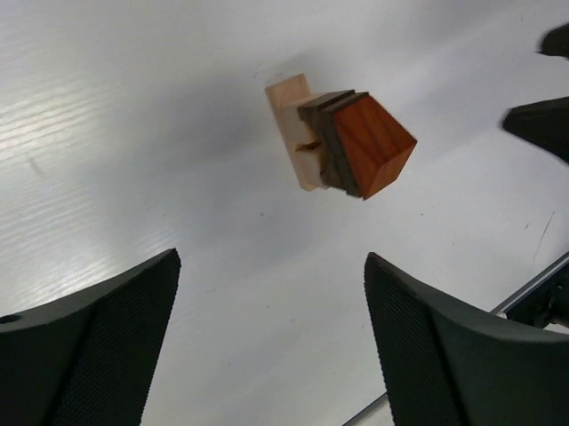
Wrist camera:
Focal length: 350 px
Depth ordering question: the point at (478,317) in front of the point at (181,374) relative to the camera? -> Yes.
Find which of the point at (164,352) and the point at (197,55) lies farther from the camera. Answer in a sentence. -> The more distant is the point at (164,352).
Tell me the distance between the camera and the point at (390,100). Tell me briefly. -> About 31.7 centimetres from the camera.
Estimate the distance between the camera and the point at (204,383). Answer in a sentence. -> The point at (204,383) sits about 31.1 centimetres away.
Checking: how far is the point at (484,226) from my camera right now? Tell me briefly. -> Maybe 41.7 centimetres.
